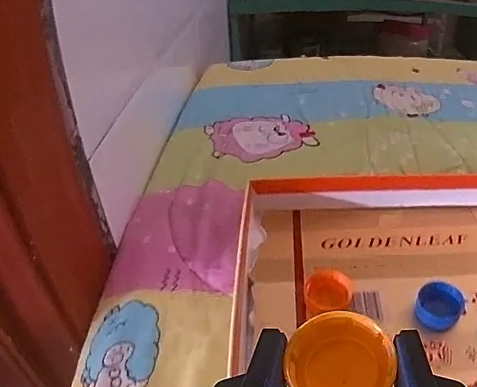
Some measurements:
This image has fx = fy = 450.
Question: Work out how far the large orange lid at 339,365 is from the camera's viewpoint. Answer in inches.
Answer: 4.4 inches.

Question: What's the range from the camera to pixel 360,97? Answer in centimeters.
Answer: 54.8 centimeters.

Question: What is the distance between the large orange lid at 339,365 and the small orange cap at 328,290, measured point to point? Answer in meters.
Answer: 0.162 meters.

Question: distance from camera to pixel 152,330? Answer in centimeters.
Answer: 28.0 centimeters.

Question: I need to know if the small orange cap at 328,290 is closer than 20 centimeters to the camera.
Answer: No.

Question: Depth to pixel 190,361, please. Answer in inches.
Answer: 10.1 inches.

